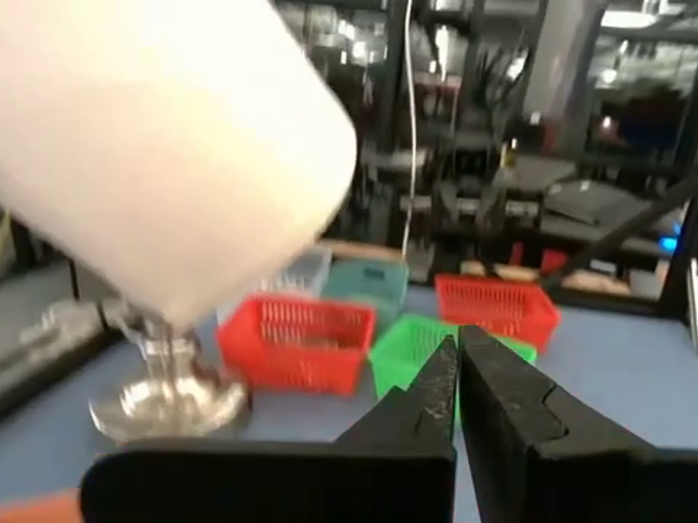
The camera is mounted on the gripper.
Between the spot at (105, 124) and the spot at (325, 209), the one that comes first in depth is the spot at (105, 124).
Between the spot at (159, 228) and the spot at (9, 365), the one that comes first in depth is the spot at (159, 228).
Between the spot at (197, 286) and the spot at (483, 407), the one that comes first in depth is the spot at (483, 407).
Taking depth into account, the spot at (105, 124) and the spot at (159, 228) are 0.057 m apart.
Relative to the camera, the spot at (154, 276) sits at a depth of 0.280 m.
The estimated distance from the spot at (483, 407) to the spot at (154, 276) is 0.244 m.
